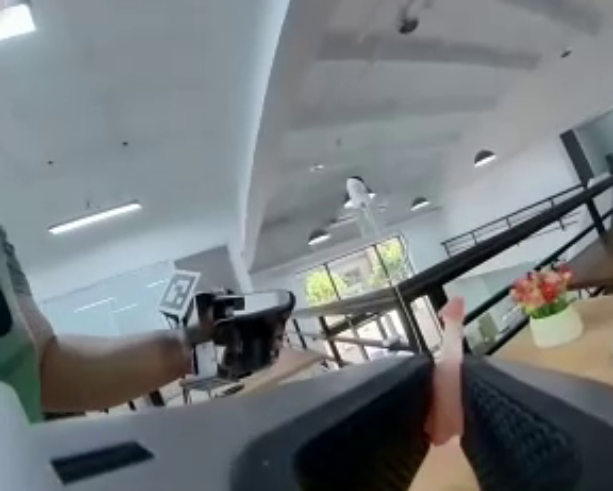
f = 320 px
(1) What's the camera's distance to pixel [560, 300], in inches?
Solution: Approximately 22.5 inches.
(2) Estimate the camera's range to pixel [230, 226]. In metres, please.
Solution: Approximately 5.839 metres.
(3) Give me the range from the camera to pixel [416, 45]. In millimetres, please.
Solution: Approximately 3875 millimetres.
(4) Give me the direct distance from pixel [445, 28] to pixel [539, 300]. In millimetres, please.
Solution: Approximately 4506 millimetres.
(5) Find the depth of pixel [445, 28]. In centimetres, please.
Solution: Approximately 354.6 centimetres.
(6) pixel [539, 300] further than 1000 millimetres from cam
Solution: No.
